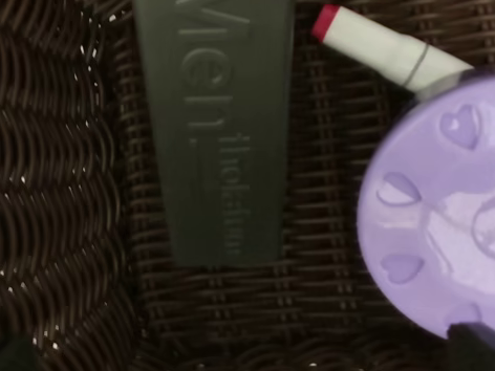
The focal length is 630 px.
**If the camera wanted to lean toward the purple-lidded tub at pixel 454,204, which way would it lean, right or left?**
right

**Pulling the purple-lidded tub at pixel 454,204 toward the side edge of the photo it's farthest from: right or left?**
left

